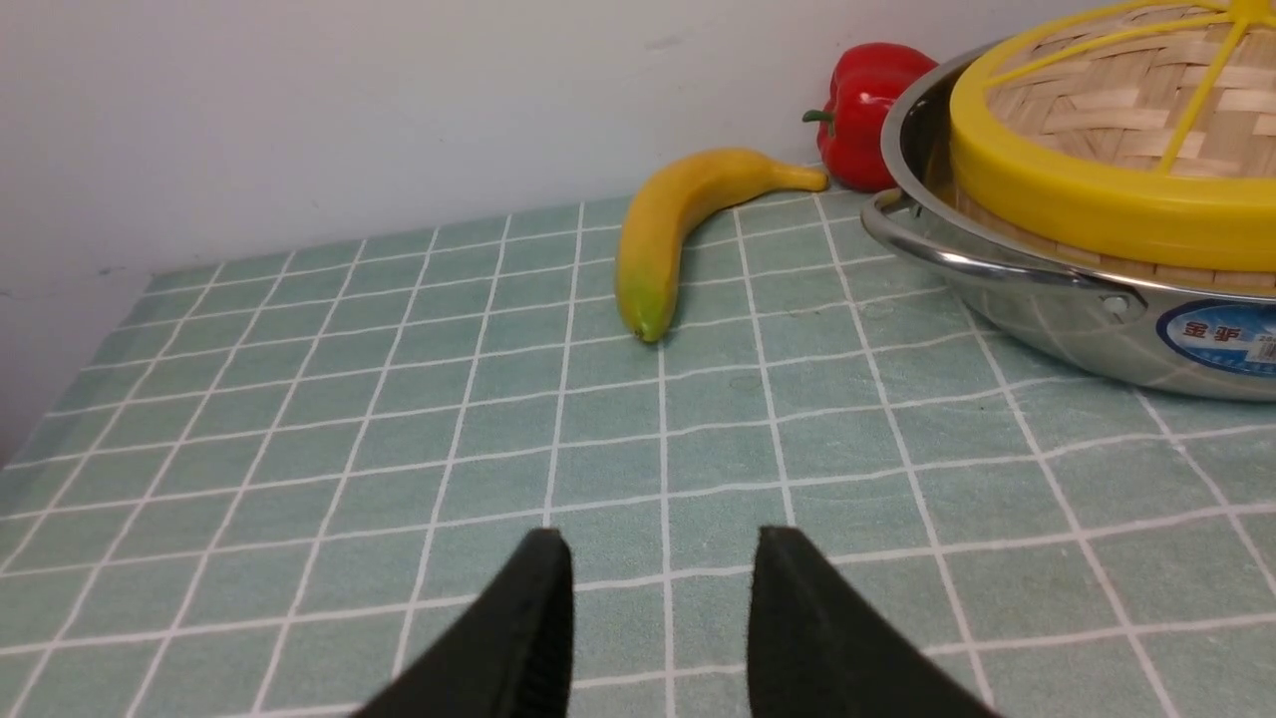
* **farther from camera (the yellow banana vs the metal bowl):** the yellow banana
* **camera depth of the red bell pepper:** 479 mm
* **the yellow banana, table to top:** 32 mm
